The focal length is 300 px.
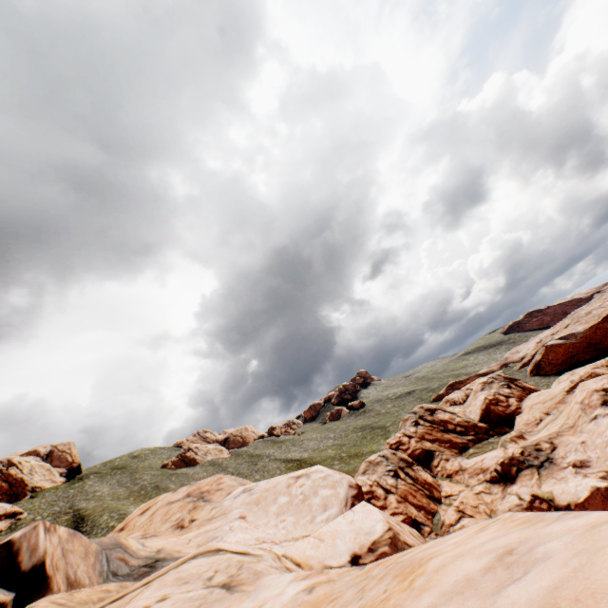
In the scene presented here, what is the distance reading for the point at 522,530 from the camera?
2.84 metres

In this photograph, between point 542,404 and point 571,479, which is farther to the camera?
point 542,404

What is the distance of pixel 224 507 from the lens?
19.0 metres

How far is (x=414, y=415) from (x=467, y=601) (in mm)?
59094

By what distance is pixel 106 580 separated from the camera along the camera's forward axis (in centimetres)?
1081

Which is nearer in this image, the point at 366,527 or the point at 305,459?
the point at 366,527

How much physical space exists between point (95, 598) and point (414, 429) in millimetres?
50452

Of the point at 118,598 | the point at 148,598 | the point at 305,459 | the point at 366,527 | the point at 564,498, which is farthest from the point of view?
the point at 305,459

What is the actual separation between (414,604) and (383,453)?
45.2 metres

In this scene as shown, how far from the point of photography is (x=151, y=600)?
6016 mm

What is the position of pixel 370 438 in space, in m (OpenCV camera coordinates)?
(15.05, 30.21, 68.31)

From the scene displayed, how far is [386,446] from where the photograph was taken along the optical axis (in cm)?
4997

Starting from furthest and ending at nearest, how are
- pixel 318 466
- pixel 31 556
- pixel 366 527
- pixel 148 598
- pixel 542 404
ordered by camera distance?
pixel 542 404, pixel 318 466, pixel 366 527, pixel 31 556, pixel 148 598

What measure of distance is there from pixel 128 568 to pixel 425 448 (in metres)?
44.6

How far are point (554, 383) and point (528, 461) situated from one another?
24.2 meters

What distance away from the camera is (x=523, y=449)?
35.1 metres

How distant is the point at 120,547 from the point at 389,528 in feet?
37.5

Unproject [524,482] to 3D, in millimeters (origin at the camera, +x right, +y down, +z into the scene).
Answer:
(23250, 18750, 32000)

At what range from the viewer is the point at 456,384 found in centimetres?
7600

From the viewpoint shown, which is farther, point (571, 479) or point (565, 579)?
point (571, 479)

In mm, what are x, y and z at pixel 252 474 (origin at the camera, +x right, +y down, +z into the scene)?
(-11432, 37653, 67125)

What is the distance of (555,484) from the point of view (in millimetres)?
29609

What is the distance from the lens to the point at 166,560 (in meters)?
12.7
